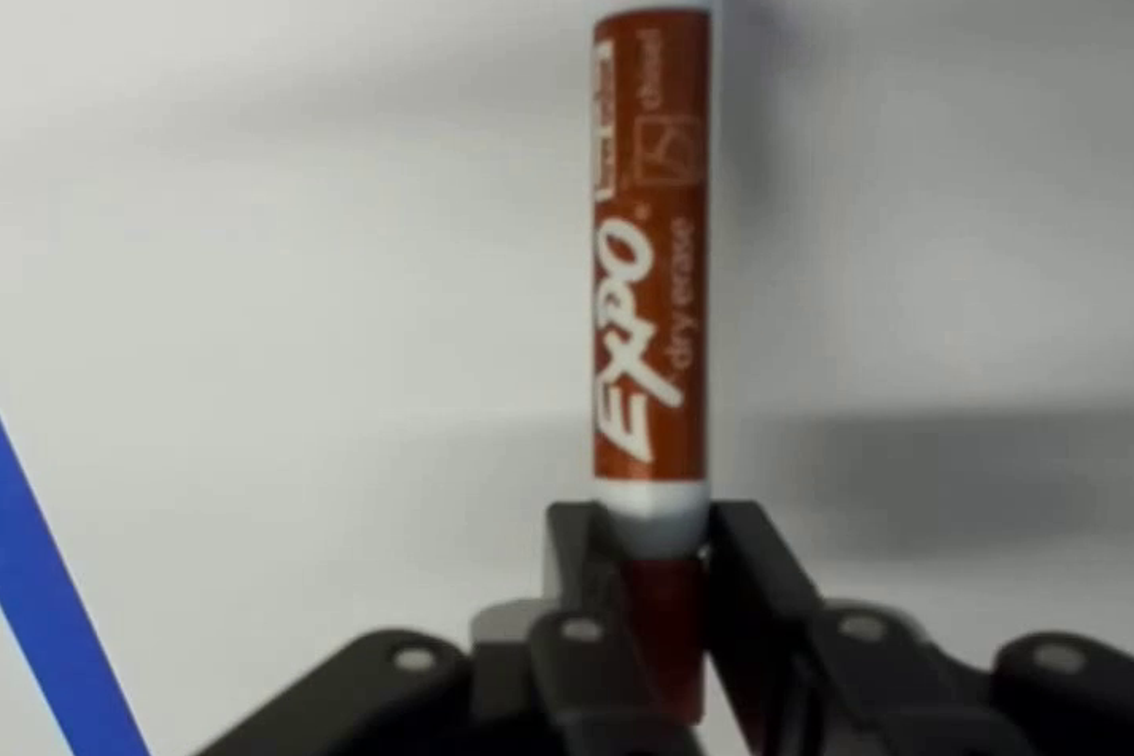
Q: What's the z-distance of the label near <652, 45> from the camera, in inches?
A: 6.1 in, roughly.
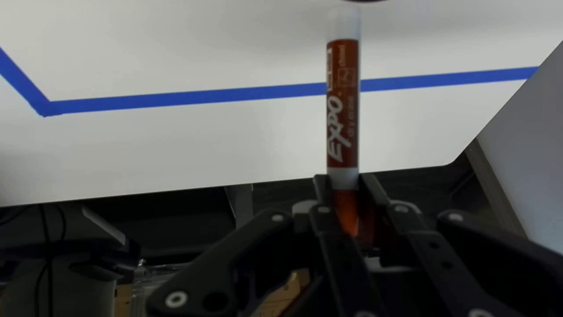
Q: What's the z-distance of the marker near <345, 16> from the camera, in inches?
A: 6.1 in, roughly.
